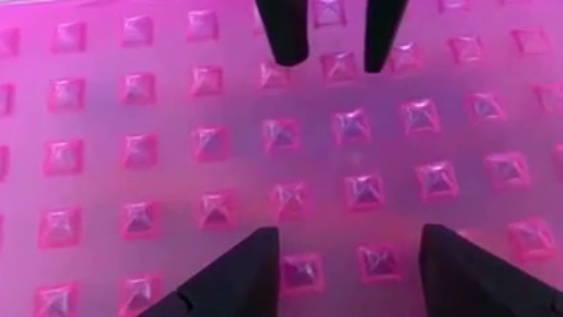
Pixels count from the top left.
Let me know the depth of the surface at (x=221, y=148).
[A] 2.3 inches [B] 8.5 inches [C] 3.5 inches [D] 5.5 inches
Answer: D
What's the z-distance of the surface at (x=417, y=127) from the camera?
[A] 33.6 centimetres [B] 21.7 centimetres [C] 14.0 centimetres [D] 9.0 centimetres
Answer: C
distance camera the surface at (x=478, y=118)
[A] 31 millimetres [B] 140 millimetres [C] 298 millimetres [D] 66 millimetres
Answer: B
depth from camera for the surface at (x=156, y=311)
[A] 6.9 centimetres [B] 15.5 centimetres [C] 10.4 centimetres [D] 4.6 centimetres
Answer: A
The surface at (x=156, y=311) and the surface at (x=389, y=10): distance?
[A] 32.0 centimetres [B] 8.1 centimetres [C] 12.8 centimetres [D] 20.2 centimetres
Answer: B
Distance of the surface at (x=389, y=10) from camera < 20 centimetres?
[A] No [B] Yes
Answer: B
